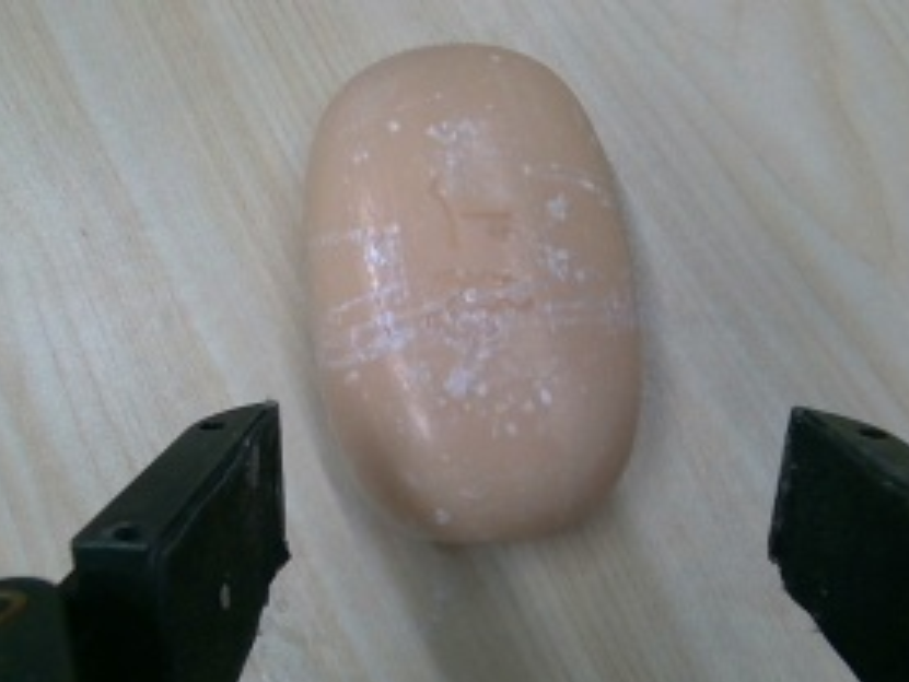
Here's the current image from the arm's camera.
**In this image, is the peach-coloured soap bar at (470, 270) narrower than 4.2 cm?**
nope

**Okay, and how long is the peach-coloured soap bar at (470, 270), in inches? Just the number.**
3.5

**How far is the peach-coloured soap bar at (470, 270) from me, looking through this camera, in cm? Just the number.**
11.9

